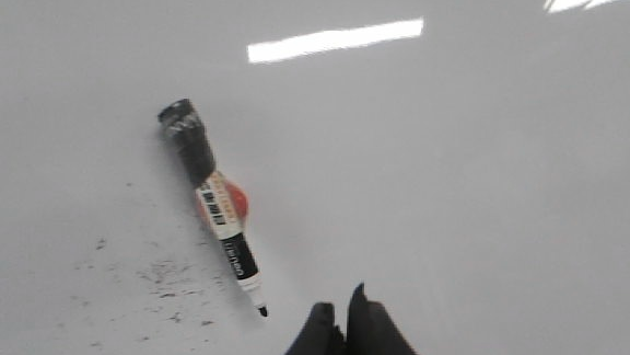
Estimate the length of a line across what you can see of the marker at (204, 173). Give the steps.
Physical size ≈ 11.0 cm
Edges: (168, 107), (260, 274)
Size in the image = sqrt((260 - 168)^2 + (274 - 107)^2) = 191 px
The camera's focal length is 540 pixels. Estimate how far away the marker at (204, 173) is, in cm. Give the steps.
Distance = focal length * physical size / size in the image = 540 * 11.0 / 191 = 31.1 cm
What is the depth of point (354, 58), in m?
0.33
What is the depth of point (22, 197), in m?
0.31
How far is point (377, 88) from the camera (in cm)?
33.7
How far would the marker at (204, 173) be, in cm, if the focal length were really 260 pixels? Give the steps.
Distance = focal length * physical size / size in the image = 260 * 11.0 / 191 = 15.0 cm
